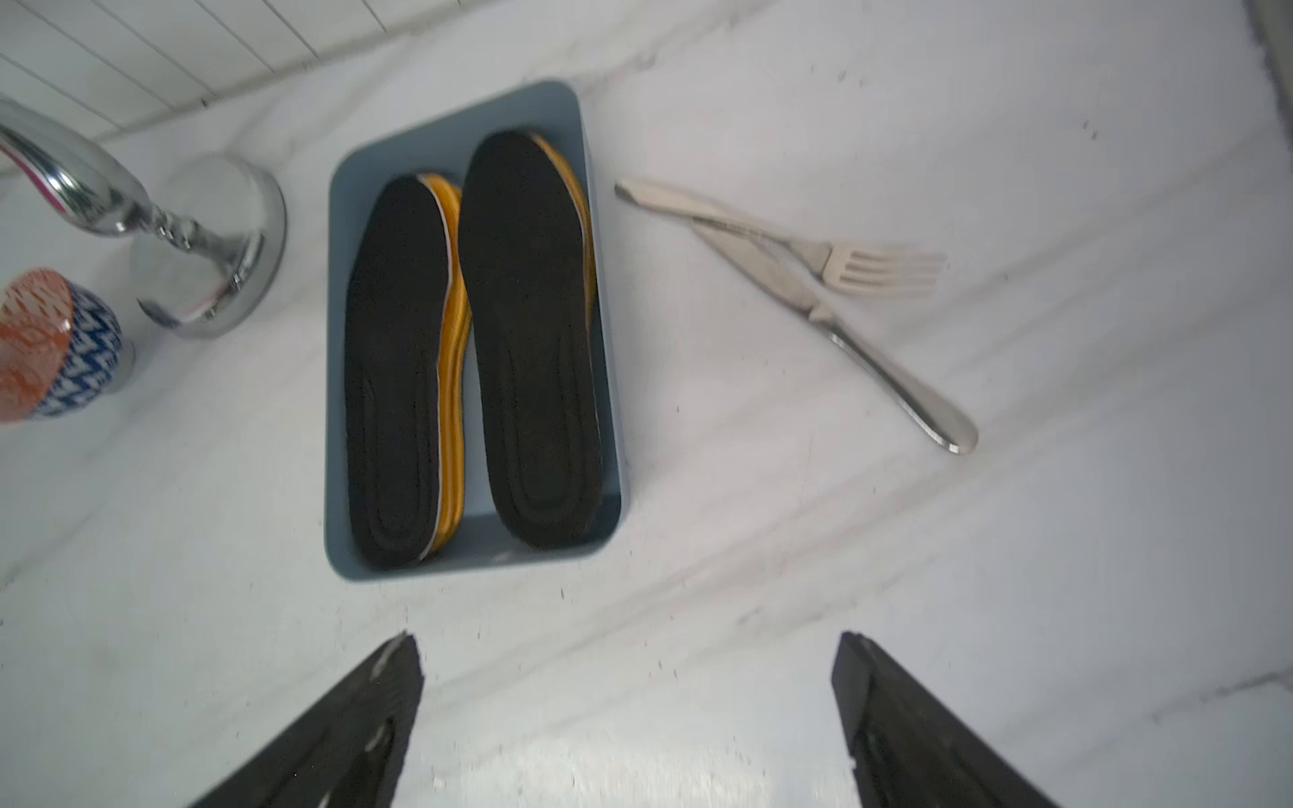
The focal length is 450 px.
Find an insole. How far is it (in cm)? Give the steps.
Location: (522, 237)
Edge pixels: (516, 131), (549, 547)
Apparent size = √((549 - 516)² + (547 - 131)²) = 417 px
Physical size ≈ 24.0 cm
Depth = focal length × physical size / apparent size = 450 × 24.0 / 417 = 25.9 cm
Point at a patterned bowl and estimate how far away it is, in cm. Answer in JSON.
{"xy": [91, 365], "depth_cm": 35.8}
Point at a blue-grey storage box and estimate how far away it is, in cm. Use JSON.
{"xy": [541, 108], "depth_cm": 30.1}
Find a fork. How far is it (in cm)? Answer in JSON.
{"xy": [859, 267], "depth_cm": 25.2}
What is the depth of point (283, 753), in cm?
6.3
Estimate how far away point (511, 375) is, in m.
0.268
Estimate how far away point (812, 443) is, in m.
0.245
